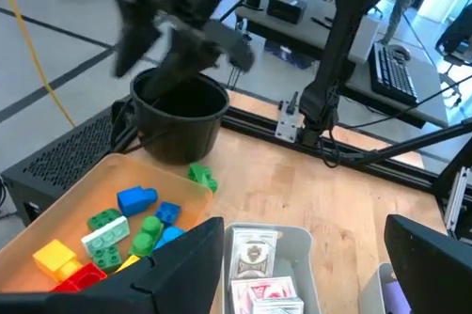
Lateral offset, tool tip to the yellow brick at (56, 259)? Tell me briefly.
Answer:
Maybe 29.2 centimeters left.
Lateral offset, tool tip to the green brick at (110, 214)? Tell me briefly.
Answer:
Maybe 26.6 centimeters left.
Please tell me how far I should go up or down in the gripper's own frame to center on the yellow brick at (56, 259). Tell me briefly.
Answer:
Around 18.3 centimeters down, I think.
How far must the end effector move forward until its tips are level with the green brick at (110, 214)? Tell me briefly.
Answer:
32.0 centimeters ahead.
